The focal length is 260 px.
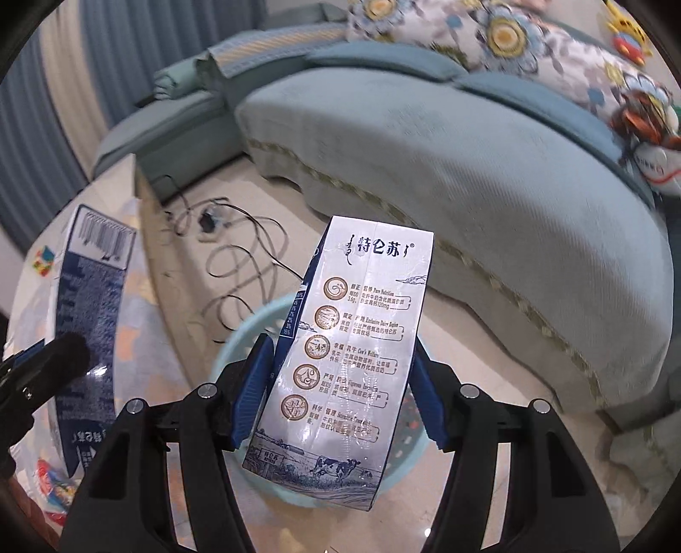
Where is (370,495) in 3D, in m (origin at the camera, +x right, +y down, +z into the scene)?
(0.011, 0.083, 0.073)

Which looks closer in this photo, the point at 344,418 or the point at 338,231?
the point at 344,418

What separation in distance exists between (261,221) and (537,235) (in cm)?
85.7

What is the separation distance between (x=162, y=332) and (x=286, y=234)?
650 millimetres

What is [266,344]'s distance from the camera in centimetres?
10.4

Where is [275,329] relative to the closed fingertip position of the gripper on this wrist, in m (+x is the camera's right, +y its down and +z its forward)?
(-0.092, 0.037, 0.221)

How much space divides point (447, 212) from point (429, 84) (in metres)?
0.44

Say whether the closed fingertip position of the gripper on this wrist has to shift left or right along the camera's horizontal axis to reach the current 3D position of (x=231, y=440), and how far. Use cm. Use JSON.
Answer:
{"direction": "left", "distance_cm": 3.2}

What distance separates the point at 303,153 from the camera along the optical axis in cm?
73.0

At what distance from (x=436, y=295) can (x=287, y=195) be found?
0.68 metres

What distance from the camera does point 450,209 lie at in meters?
0.46

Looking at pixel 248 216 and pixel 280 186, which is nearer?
pixel 248 216

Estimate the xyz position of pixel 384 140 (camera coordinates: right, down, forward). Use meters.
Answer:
(0.088, -0.278, 0.479)

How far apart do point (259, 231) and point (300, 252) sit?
19.4 centimetres

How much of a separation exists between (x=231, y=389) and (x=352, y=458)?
0.167 ft

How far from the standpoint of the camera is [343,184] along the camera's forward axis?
2.244 feet

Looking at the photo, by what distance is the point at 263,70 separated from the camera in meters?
0.77

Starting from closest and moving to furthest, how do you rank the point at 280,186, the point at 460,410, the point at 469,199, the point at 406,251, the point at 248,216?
the point at 460,410 → the point at 406,251 → the point at 469,199 → the point at 248,216 → the point at 280,186

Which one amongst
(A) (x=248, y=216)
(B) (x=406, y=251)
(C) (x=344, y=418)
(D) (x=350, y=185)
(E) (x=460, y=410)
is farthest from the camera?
(A) (x=248, y=216)

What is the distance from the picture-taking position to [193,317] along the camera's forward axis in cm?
65.3

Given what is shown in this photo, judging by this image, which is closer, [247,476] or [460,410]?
[460,410]

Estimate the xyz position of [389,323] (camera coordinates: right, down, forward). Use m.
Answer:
(0.020, 0.019, 0.105)

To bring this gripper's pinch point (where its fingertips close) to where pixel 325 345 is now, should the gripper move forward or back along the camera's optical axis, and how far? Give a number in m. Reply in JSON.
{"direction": "back", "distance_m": 0.024}

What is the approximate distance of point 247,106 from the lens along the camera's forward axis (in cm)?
78.5

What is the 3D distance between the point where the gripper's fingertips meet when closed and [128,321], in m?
0.30

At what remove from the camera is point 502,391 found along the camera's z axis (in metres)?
0.52

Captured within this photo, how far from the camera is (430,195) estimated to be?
1.578ft
